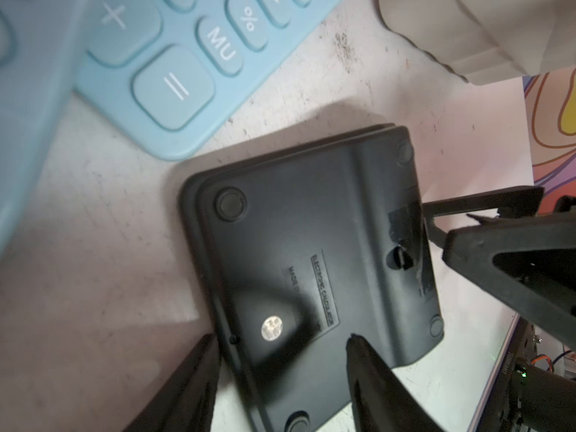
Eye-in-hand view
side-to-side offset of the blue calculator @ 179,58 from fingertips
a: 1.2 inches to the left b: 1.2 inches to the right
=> a
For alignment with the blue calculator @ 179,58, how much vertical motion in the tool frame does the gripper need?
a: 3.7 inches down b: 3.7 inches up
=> b
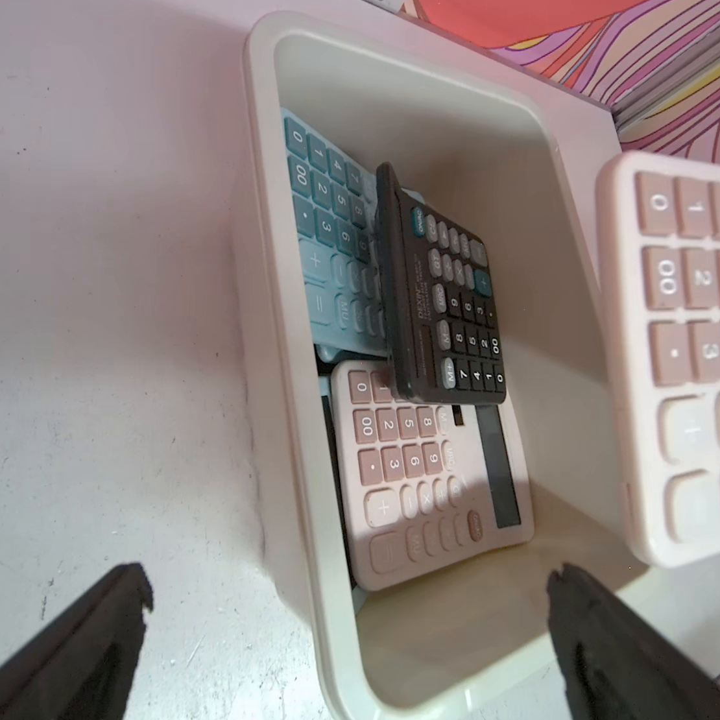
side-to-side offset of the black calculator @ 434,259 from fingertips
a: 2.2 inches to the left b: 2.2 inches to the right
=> b
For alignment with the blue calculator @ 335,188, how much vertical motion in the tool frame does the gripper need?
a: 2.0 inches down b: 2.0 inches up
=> b
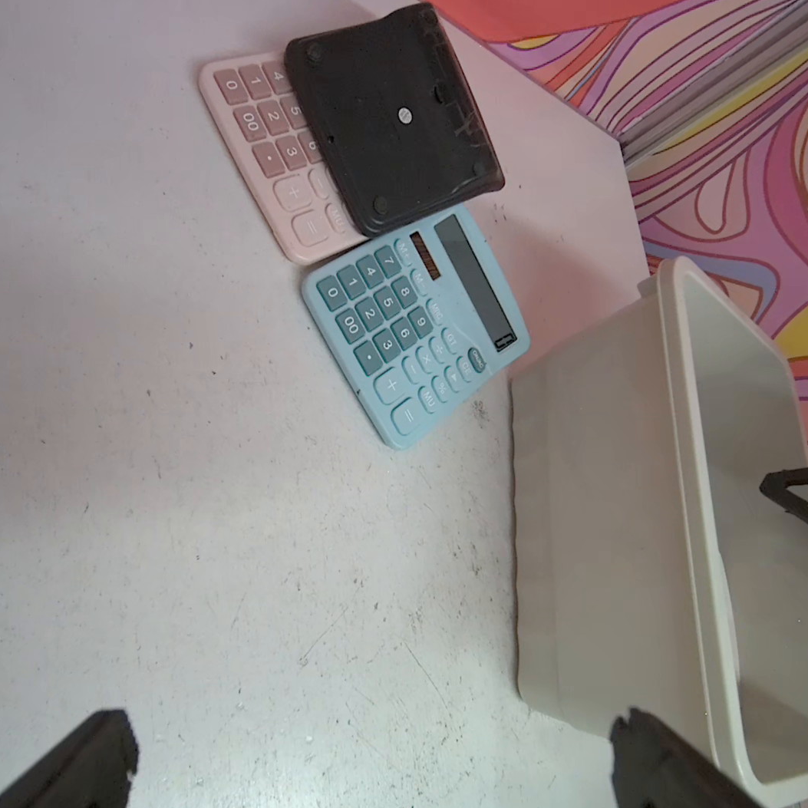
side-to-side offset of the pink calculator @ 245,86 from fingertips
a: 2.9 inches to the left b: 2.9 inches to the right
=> a
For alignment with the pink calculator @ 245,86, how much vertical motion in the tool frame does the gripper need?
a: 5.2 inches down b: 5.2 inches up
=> b
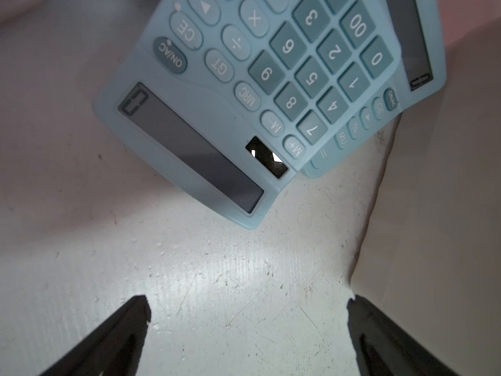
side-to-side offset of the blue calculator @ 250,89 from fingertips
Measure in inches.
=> 0.1 inches to the right.
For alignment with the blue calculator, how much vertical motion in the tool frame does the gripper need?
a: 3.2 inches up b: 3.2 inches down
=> a
